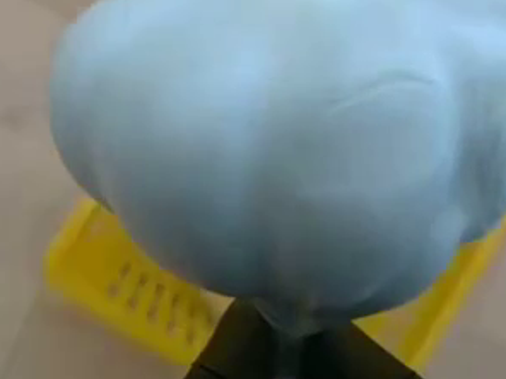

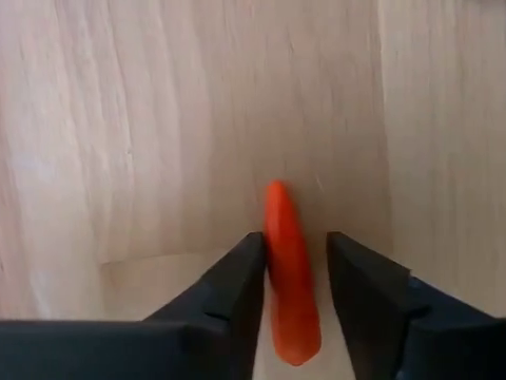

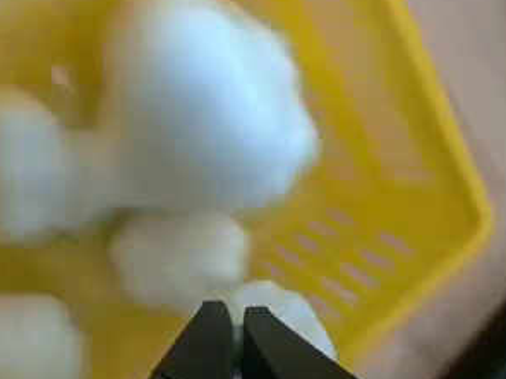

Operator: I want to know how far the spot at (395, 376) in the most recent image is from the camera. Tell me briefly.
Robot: Close to 0.232 metres.
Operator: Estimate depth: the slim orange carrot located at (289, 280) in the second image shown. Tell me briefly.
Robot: 0.094 metres or so.
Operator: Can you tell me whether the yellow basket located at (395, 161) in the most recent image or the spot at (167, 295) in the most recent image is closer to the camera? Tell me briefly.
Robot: The spot at (167, 295) in the most recent image.
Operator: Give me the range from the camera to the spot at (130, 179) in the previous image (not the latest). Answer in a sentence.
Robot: I'd estimate 0.096 metres.
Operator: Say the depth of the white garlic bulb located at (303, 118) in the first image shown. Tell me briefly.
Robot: Looks like 0.068 metres.
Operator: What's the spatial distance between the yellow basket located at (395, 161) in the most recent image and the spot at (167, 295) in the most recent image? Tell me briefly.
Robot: Close to 0.080 metres.
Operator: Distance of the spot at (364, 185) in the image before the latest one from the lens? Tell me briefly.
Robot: Looks like 0.101 metres.
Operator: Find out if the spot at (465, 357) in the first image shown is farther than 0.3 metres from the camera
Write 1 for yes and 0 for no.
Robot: 0
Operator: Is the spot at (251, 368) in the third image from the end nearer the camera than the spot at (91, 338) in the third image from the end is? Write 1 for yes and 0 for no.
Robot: 1
